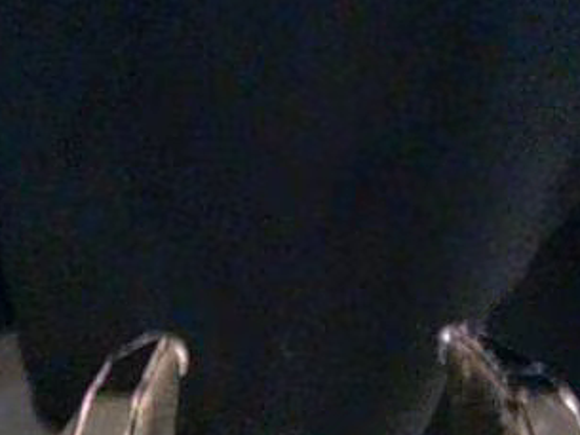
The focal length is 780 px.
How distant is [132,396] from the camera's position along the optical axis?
87mm

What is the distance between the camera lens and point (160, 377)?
0.09 m

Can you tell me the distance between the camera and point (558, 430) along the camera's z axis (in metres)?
0.08

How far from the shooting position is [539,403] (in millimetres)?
83

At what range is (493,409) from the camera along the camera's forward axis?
8.9cm
